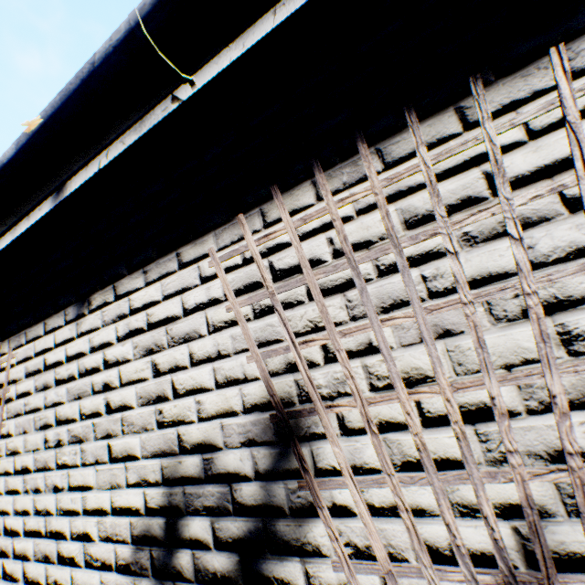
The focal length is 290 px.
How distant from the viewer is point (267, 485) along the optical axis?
1.07 m

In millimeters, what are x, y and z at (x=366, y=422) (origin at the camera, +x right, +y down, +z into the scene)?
(231, 404, 908)

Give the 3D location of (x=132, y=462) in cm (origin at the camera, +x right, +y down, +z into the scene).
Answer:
(-77, 82, 141)

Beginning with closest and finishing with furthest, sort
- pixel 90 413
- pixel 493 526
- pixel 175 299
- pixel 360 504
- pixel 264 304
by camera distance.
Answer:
pixel 493 526 → pixel 360 504 → pixel 264 304 → pixel 175 299 → pixel 90 413

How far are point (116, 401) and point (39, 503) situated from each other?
911mm

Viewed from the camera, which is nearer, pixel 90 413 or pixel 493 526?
pixel 493 526

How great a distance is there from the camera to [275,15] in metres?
1.14

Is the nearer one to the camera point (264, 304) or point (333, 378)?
point (333, 378)

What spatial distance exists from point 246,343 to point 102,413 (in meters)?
1.01

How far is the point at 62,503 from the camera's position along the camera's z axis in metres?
1.62

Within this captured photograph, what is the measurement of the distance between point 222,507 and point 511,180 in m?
1.50

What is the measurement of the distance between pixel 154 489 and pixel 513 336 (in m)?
1.53

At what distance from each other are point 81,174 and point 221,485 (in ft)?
5.91

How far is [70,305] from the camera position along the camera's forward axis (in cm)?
185

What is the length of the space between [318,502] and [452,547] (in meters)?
0.38

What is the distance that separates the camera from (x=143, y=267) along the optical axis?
1.56m

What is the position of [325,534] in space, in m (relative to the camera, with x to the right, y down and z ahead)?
(0.11, 0.78, 0.95)

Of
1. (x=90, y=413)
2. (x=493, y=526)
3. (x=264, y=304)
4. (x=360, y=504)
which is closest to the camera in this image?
(x=493, y=526)

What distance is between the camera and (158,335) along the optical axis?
4.72 feet

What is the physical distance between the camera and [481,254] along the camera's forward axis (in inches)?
33.4

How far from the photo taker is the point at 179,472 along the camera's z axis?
4.15 ft

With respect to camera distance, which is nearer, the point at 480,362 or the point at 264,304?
the point at 480,362

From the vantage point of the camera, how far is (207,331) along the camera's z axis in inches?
51.1
